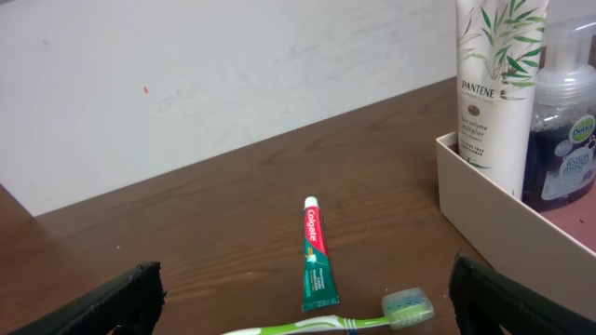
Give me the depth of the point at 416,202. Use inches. About 13.8 in.
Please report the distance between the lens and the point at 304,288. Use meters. About 0.286 m.
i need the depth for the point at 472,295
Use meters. About 0.083 m.
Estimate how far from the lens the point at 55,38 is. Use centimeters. About 49.6 cm.
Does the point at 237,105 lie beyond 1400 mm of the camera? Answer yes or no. No.
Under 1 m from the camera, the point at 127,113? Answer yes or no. Yes.
